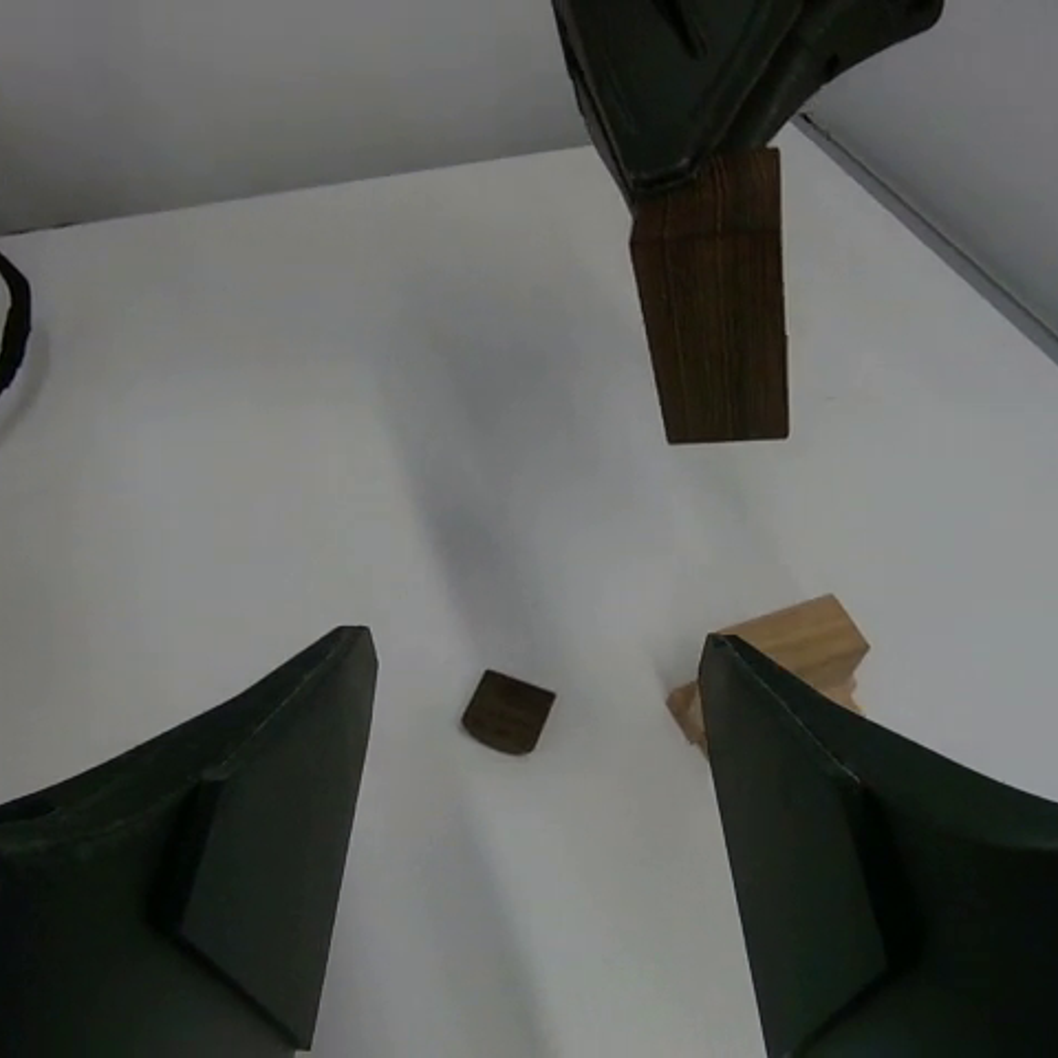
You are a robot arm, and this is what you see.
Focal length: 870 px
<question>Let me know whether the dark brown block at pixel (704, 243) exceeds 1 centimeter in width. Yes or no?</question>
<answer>yes</answer>
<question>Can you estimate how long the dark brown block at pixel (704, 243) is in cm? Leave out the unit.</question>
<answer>6.2</answer>
